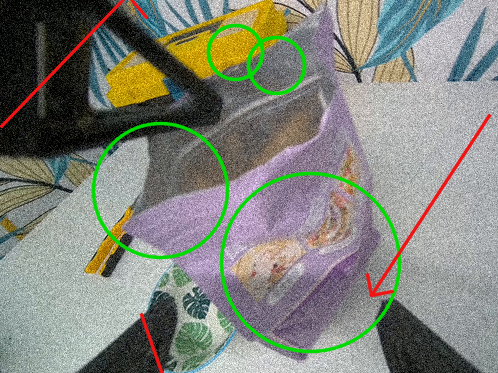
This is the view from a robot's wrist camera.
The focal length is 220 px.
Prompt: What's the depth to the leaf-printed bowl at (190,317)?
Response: 26.7 centimeters.

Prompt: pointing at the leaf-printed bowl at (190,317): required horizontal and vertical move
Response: 10.9 centimeters to the left, then 16.7 centimeters down.

